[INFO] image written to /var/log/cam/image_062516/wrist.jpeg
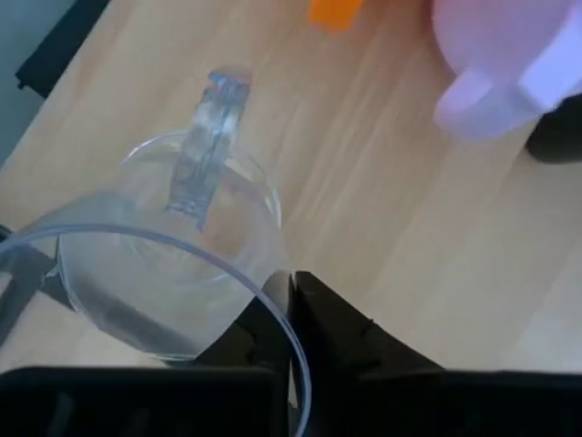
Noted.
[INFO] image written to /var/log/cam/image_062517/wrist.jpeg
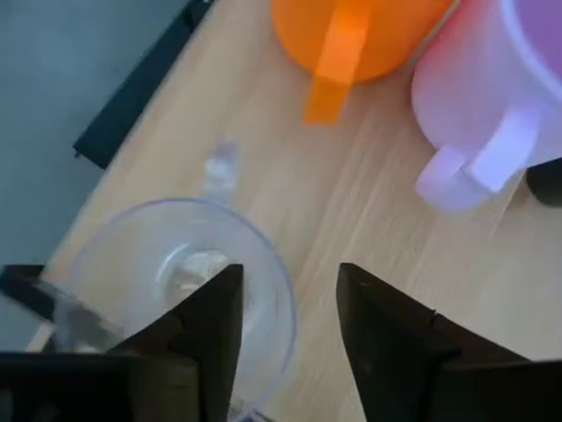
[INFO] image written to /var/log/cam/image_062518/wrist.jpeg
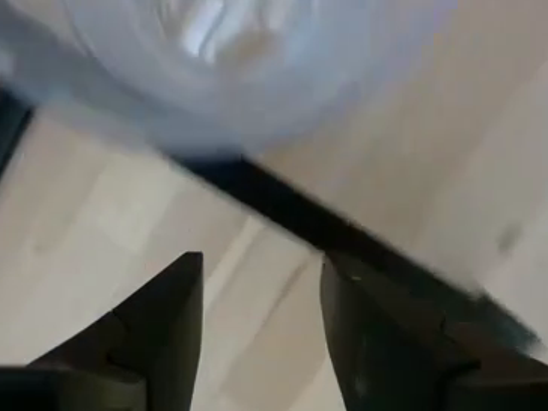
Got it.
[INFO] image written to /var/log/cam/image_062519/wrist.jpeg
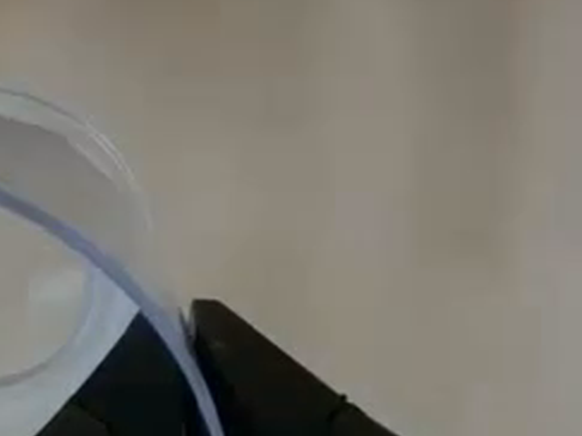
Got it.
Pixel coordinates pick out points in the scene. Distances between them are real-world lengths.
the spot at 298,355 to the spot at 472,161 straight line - 113 millimetres
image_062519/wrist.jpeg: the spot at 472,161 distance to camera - 360 millimetres
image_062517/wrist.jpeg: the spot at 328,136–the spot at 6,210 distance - 1187 millimetres
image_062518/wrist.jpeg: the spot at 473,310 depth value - 130 millimetres
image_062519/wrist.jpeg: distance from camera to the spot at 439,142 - 361 millimetres
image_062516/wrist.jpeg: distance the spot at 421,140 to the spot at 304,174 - 58 millimetres
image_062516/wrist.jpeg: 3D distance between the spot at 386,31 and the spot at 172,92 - 103 millimetres
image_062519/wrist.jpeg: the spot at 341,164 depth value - 359 millimetres
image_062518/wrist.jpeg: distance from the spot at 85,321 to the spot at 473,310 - 267 millimetres
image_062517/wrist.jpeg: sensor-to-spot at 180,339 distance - 62 millimetres
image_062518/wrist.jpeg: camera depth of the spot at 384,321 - 76 millimetres
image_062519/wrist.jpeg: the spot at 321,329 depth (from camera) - 347 millimetres
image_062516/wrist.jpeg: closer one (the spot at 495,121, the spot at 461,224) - the spot at 495,121
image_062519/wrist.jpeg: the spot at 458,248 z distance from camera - 354 millimetres
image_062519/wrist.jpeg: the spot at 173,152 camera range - 358 millimetres
